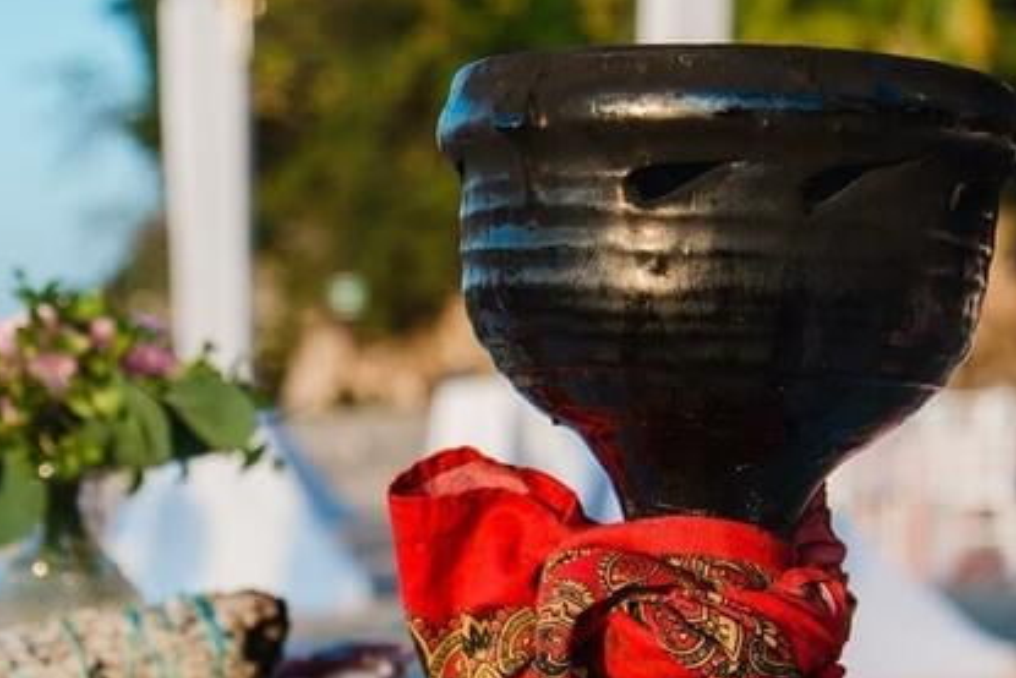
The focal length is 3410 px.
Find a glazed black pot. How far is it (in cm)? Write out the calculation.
Location: (725, 253)
Endpoints: (461, 253), (990, 248)
Apparent size = √((990 − 461)² + (253 − 248)²) = 529 px
Physical size ≈ 16.5 cm
Depth = focal length × physical size / apparent size = 3410 × 16.5 / 529 = 106.4 cm
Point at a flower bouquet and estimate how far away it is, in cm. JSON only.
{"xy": [40, 434], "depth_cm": 168.2}
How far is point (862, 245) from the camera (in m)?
1.06
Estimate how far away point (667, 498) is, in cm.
111.6
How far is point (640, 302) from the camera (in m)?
1.06
